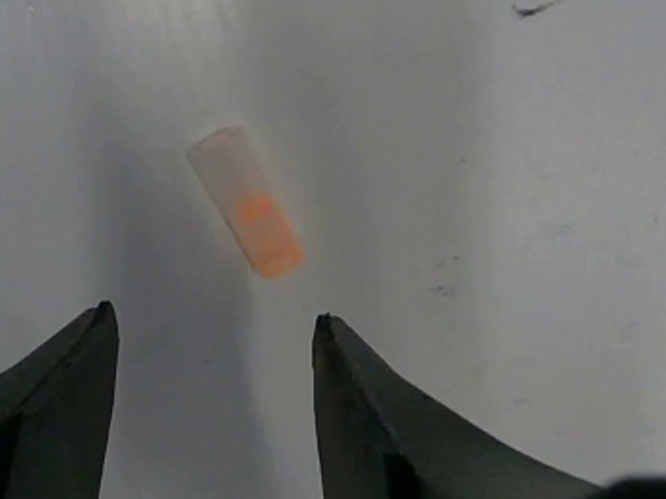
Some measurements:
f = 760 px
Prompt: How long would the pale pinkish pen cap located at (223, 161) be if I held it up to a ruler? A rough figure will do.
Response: Approximately 0.04 m

